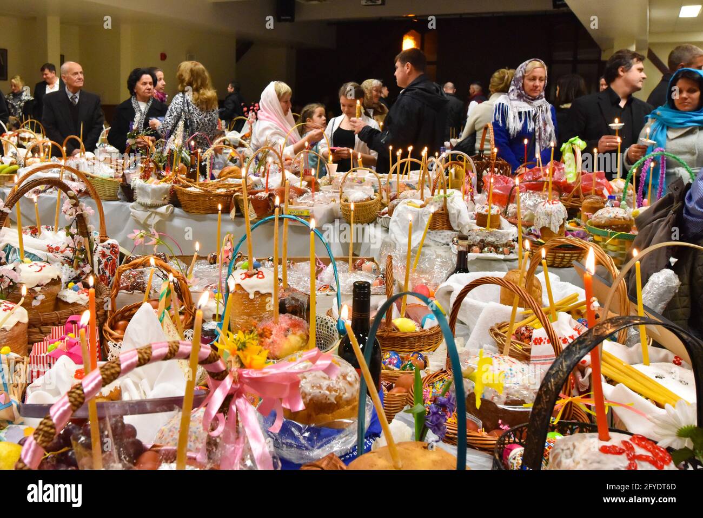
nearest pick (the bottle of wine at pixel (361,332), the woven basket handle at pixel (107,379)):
The woven basket handle
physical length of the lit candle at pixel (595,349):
26 cm
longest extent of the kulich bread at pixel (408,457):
15 cm
